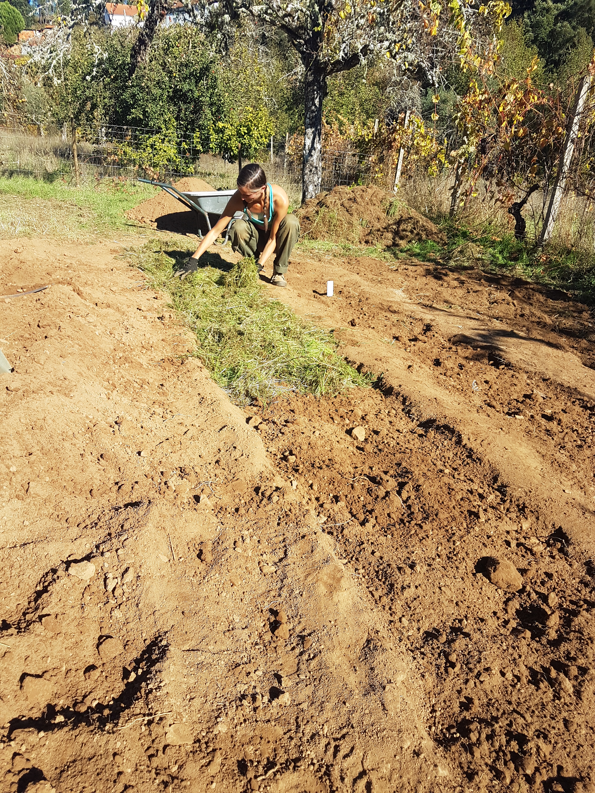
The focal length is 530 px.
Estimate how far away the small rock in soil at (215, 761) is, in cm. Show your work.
Edge pixels: (221, 751), (209, 774)
Physical size ≈ 8.3 cm
Apparent size = √((221 - 209)² + (774 - 751)²) = 26 px
Distance = focal length · physical size / apparent size = 530 · 8.3 / 26 = 169.2 cm
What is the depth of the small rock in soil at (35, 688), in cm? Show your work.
Edge pixels: (21, 689), (53, 689)
Physical size ≈ 10.8 cm
Apparent size = 53 - 21 = 32 px
Distance = focal length · physical size / apparent size = 530 · 10.8 / 32 = 178.9 cm
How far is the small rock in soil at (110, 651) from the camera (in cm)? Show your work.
Edge pixels: (98, 654), (120, 641)
Physical size ≈ 9.6 cm
Apparent size = √((120 - 98)² + (654 - 641)²) = 26 px
Distance = focal length · physical size / apparent size = 530 · 9.6 / 26 = 195.7 cm
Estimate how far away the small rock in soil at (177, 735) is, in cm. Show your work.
Edge pixels: (165, 737), (193, 738)
Physical size ≈ 9.2 cm
Apparent size = √((193 - 165)² + (738 - 737)²) = 28 px
Distance = focal length · physical size / apparent size = 530 · 9.2 / 28 = 174.1 cm
